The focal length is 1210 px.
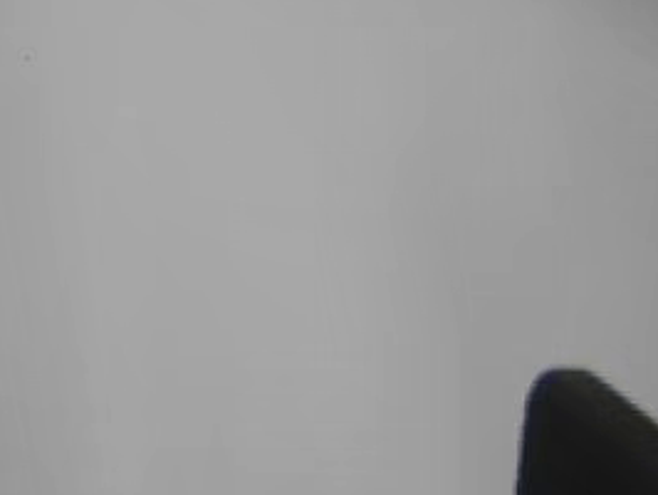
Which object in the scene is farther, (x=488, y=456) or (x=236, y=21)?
(x=236, y=21)

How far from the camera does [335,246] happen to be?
42.6cm

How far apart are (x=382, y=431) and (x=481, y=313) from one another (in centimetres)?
5.8

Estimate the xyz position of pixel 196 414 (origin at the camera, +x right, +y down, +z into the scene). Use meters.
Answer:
(-0.041, 0.051, 0.381)

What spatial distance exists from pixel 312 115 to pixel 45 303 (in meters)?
0.128

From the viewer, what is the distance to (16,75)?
1.496 ft

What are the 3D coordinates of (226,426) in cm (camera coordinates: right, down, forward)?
(-3.2, 5.5, 38.0)

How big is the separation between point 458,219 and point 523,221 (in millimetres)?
22

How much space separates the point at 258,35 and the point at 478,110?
0.091 meters

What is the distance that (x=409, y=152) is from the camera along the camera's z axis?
456 mm

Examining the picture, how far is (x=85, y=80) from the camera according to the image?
1.507ft

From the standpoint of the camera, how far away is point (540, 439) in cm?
11.8

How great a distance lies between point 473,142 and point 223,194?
9.7 centimetres

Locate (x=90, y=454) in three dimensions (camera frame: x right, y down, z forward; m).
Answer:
(-0.072, 0.062, 0.369)

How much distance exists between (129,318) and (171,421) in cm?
3.9

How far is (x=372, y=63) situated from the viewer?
482 millimetres

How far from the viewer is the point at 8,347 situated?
38.6 centimetres

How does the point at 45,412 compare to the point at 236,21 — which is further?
the point at 236,21

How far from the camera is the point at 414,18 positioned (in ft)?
1.642

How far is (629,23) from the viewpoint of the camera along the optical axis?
51.2 cm
